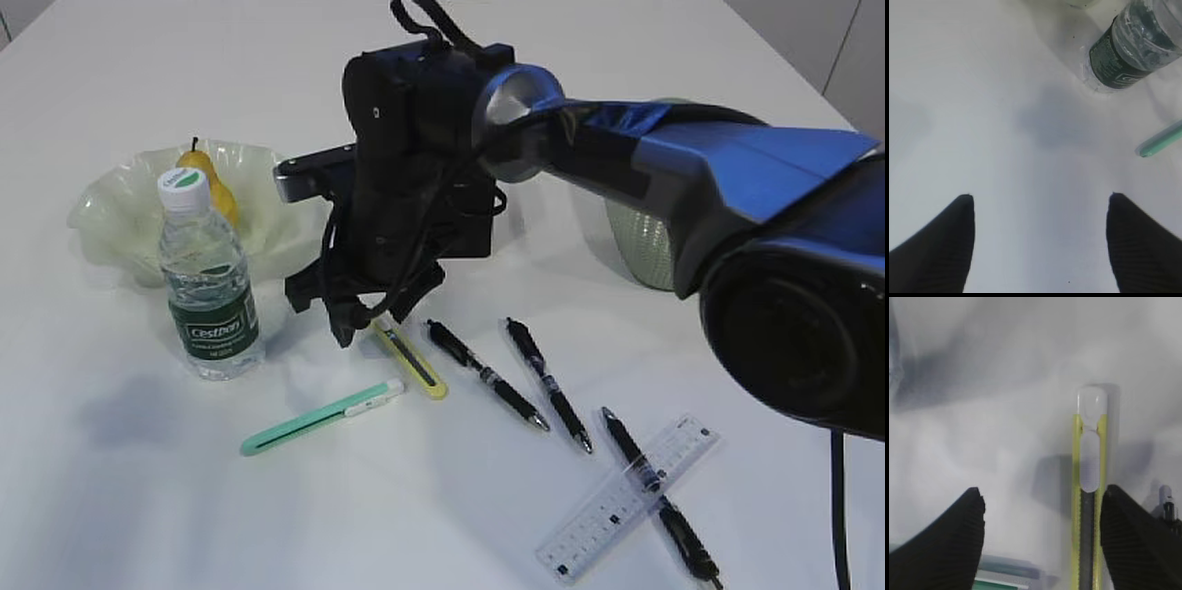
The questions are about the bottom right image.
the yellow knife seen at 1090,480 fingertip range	1.1 inches
